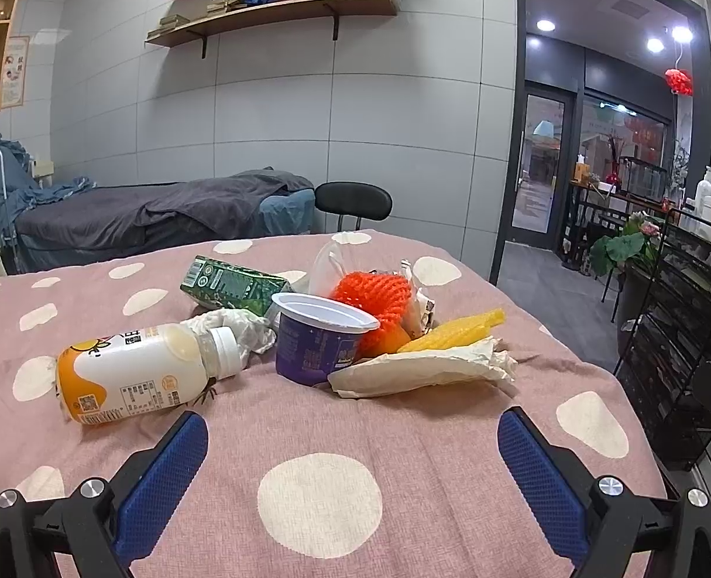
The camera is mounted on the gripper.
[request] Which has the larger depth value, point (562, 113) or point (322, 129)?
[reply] point (562, 113)
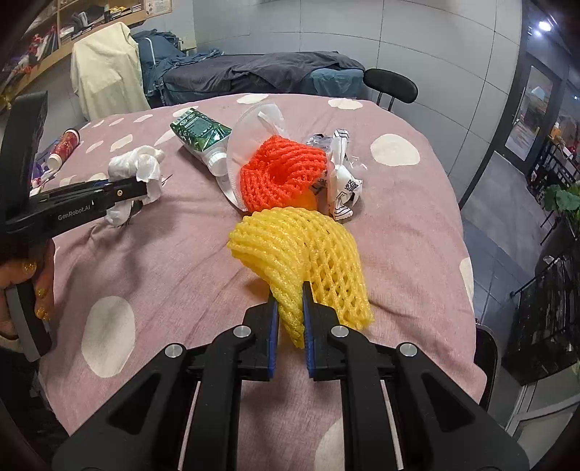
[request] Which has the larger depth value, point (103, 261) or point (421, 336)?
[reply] point (103, 261)
